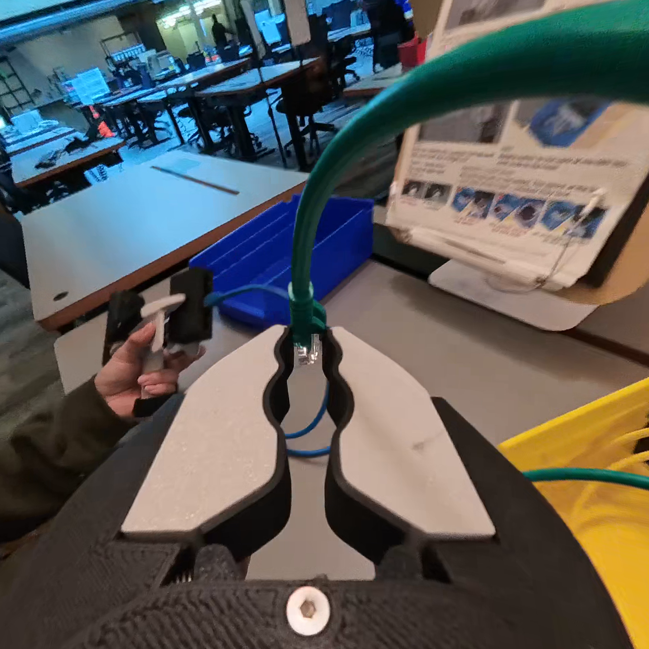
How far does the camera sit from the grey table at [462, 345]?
50.0 centimetres
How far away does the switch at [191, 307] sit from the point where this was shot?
41.5 centimetres
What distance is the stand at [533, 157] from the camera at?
41.8 centimetres
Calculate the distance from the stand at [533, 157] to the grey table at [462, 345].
22.5 centimetres
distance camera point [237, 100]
336.0 centimetres
